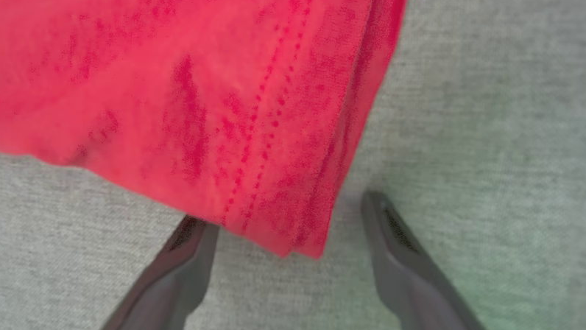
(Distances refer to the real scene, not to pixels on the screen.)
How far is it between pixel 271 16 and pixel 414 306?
71mm

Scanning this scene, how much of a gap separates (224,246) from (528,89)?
8.5 cm

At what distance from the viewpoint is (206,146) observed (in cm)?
8.9

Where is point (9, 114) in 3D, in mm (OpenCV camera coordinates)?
(-82, -15, 102)

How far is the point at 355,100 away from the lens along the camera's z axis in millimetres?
88

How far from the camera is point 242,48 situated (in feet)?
0.275

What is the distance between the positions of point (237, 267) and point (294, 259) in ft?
0.054

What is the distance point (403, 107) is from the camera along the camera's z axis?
0.088 meters

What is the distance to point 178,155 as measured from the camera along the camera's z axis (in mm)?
89

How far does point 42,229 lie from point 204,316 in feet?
0.196

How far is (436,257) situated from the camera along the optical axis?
89 mm

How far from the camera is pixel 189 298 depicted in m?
0.077

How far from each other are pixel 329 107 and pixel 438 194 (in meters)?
0.034

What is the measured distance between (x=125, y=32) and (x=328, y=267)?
81 mm

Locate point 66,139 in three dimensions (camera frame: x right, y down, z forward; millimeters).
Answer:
(-60, -7, 94)

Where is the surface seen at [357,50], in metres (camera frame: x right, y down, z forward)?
(0.015, -0.026, 0.085)

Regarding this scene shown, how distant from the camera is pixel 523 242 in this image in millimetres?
85

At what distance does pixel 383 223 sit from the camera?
8.4cm

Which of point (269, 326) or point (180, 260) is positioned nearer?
point (180, 260)
